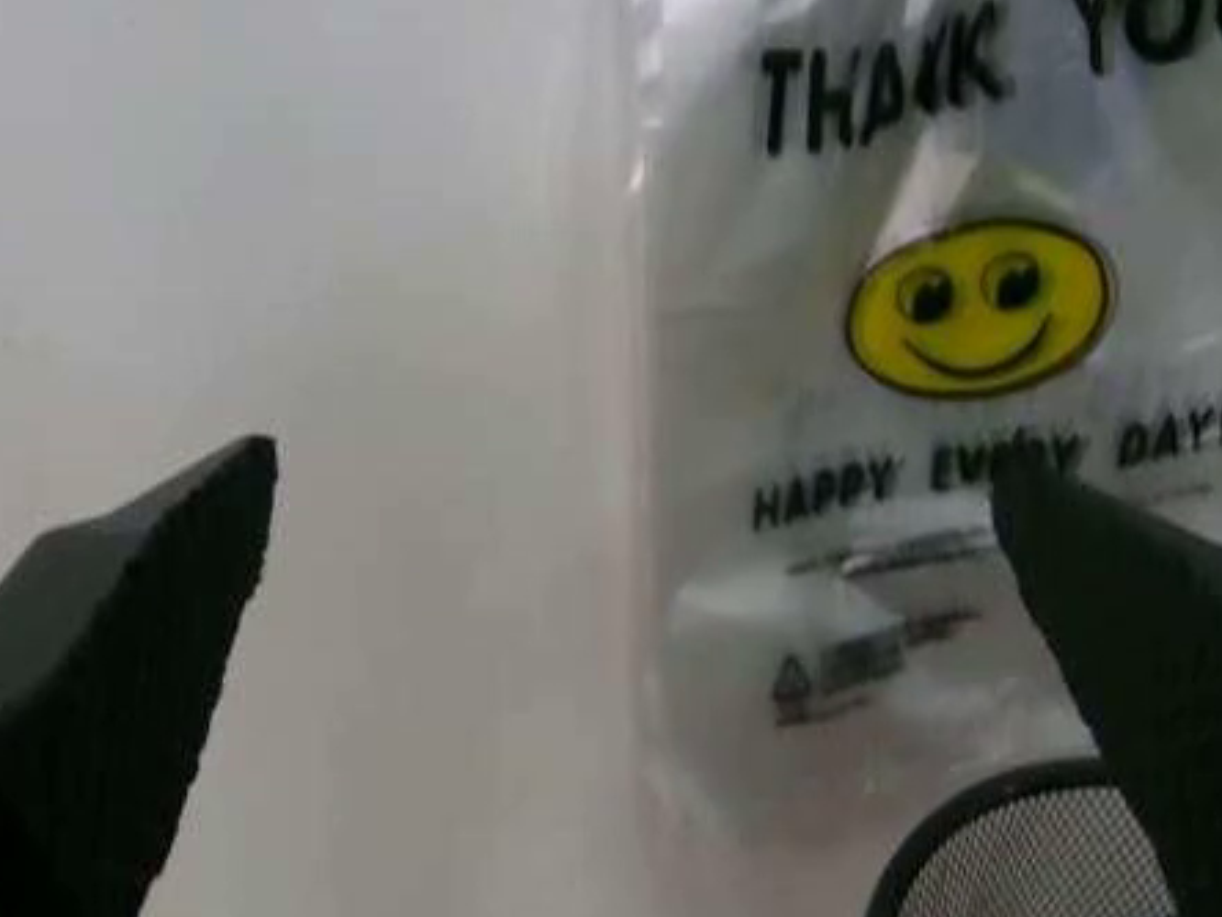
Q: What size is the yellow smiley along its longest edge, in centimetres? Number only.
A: 11.6
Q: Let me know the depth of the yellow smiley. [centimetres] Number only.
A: 38.9
